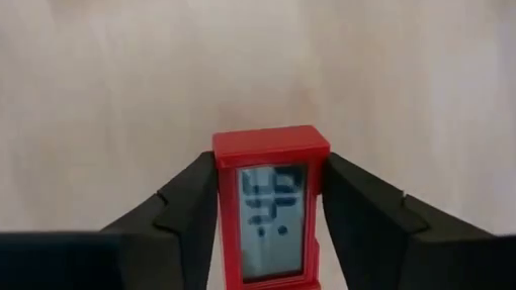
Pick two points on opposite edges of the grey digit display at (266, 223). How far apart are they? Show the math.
Actual span ≈ 2.0 cm
Edges: (240, 224), (304, 222)
Span in the image = √((304 - 240)² + (224 - 222)²) = 64 px
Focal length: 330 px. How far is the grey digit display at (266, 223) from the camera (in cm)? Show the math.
Depth = focal length · actual span / span in the image = 330 · 2.0 / 64 = 10.3 cm
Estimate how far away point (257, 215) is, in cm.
10.0
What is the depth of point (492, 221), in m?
0.170
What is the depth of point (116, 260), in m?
0.036
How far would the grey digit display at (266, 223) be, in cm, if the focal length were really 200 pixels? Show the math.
Depth = focal length · actual span / span in the image = 200 · 2.0 / 64 = 6.2 cm
